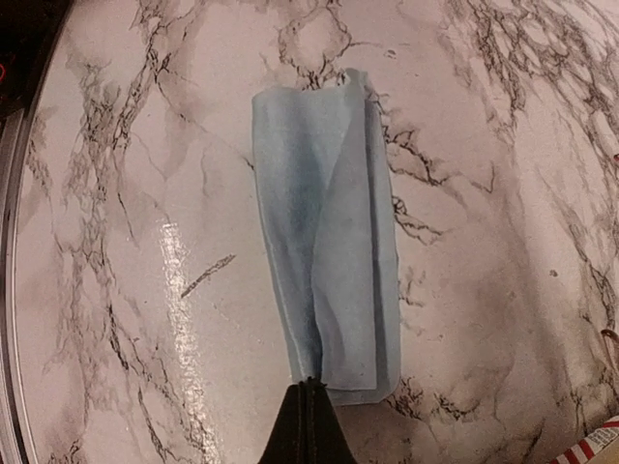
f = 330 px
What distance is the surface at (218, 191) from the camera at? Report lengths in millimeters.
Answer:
146 millimeters
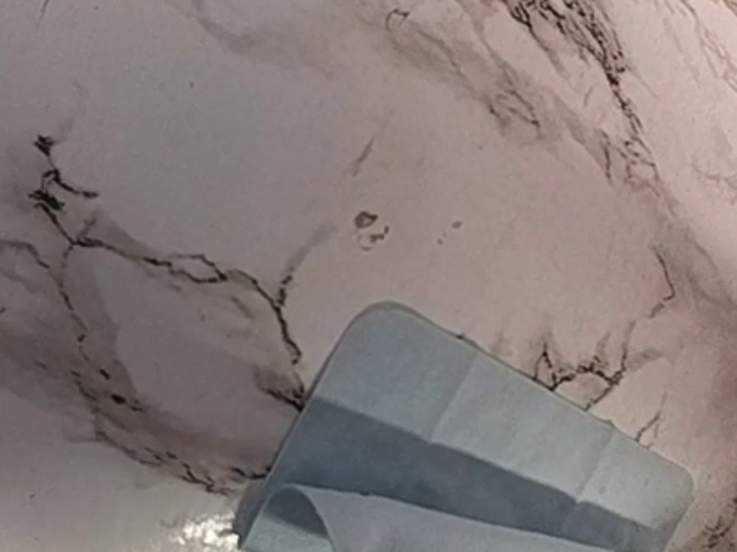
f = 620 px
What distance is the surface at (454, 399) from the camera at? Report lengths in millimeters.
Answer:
135 millimeters
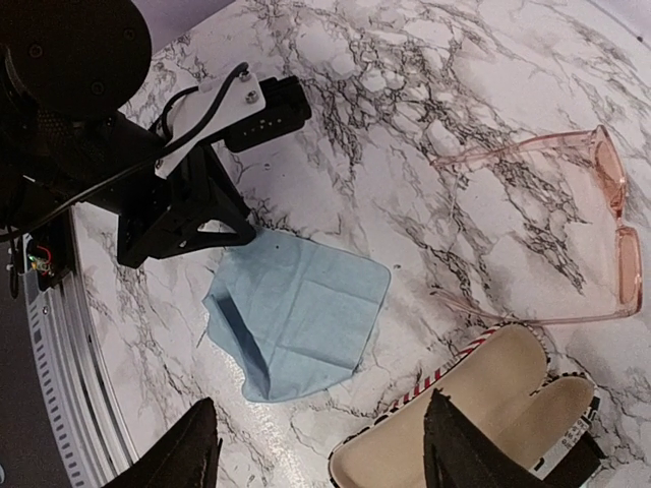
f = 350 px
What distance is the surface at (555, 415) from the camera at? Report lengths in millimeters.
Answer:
134 millimeters
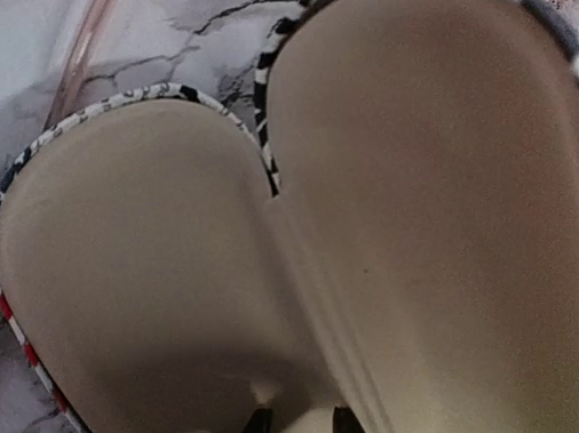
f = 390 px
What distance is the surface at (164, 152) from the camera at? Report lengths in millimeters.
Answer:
83 millimeters
